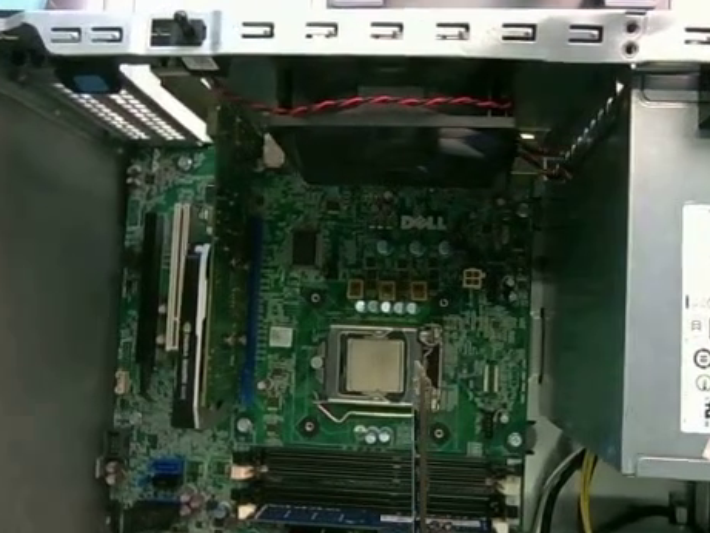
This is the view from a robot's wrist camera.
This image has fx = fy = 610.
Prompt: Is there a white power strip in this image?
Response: No

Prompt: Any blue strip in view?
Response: Yes

